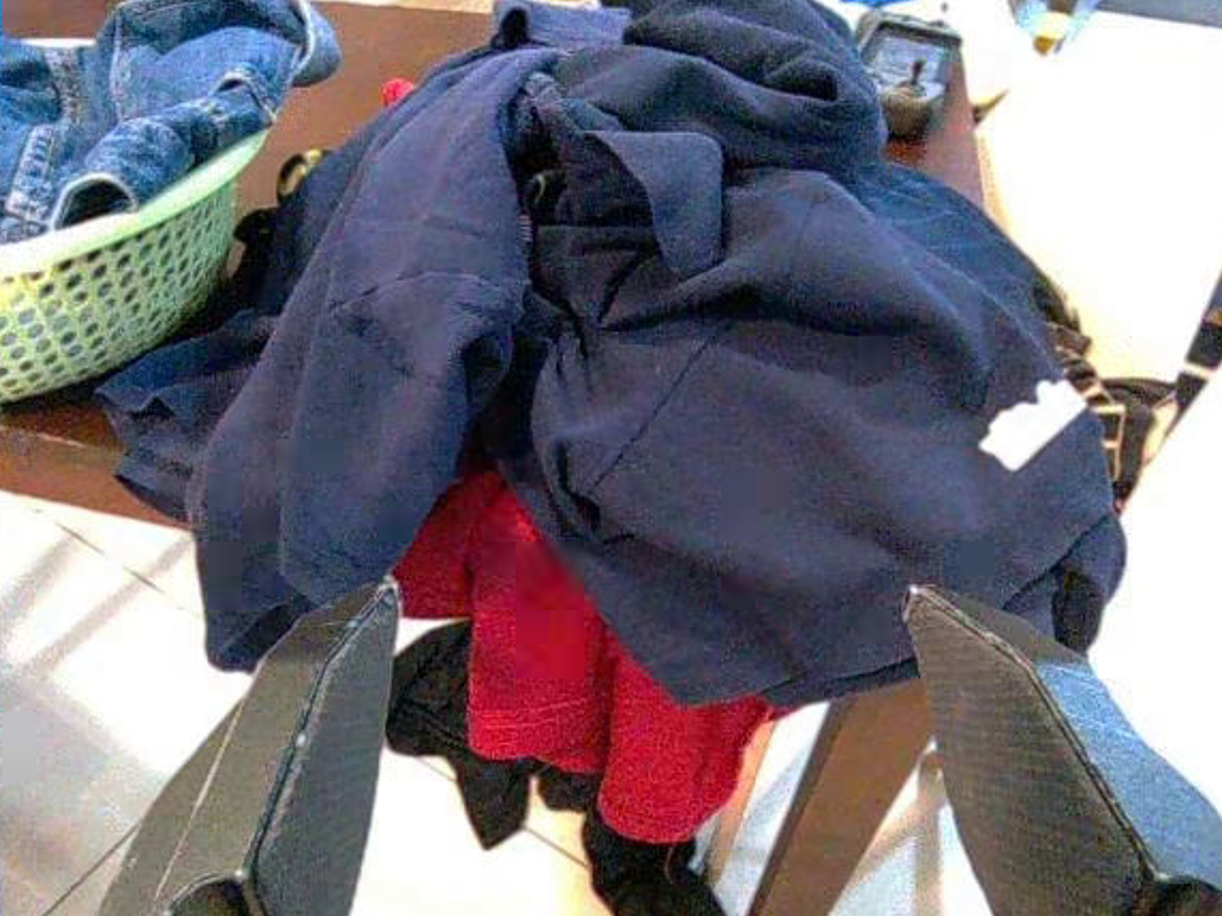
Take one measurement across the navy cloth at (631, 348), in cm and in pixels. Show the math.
True span ≈ 31.7 cm
Edges: (264, 348), (1049, 348)
Span in pixels = 1049 - 264 = 785 px
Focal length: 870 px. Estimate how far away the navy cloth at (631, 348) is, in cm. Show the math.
Depth = focal length × true span / span in pixels = 870 × 31.7 / 785 = 35.1 cm
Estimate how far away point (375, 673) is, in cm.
9.9
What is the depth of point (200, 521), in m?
0.354
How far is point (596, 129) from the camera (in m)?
0.347
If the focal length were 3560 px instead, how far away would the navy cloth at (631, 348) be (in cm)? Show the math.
Depth = focal length × true span / span in pixels = 3560 × 31.7 / 785 = 143.8 cm
